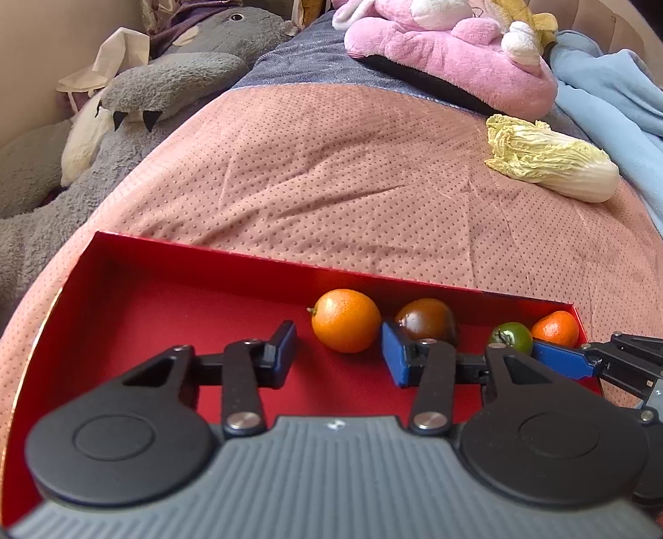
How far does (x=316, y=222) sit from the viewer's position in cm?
22.5

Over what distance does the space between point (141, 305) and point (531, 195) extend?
36.9cm

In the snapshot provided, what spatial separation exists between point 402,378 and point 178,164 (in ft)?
0.754

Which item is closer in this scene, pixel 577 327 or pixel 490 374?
pixel 490 374

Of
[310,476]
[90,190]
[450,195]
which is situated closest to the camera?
[310,476]

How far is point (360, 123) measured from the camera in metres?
0.301

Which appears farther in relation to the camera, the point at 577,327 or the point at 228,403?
the point at 577,327

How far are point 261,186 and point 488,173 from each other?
240mm

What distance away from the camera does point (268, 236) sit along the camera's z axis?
210 mm

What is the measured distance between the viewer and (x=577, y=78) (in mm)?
584

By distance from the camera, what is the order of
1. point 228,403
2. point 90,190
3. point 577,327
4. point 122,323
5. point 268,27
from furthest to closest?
point 268,27, point 90,190, point 577,327, point 122,323, point 228,403

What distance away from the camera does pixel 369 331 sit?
0.160 m

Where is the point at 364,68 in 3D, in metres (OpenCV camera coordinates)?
(0.051, -0.315, 0.429)

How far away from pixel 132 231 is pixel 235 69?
0.651 meters

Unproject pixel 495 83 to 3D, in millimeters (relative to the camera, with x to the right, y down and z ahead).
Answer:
(223, -249, 337)

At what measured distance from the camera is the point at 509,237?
10.15 inches

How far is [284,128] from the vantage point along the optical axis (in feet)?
0.888

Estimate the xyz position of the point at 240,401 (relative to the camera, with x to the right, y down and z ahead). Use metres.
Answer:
(-0.022, 0.032, 0.070)

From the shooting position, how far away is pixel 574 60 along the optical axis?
59.3cm

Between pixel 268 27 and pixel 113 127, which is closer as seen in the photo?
pixel 113 127

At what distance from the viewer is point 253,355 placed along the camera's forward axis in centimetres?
10.1

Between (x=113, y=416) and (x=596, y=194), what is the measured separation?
47.8 cm

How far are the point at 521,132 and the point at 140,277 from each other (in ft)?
1.331
